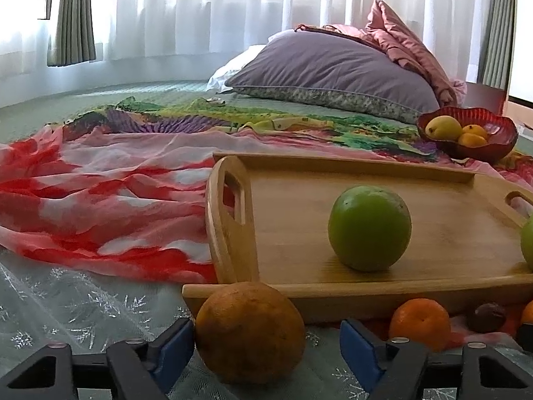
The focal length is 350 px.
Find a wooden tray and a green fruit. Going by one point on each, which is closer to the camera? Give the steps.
Wooden tray: pixel (462, 257), depth ≈ 26.0 cm
Green fruit: pixel (370, 220), depth ≈ 21.3 cm
Comparison: 21.3 < 26.0
Closer: green fruit
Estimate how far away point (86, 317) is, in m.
0.180
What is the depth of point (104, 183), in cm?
30.6
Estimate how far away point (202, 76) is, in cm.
157.7
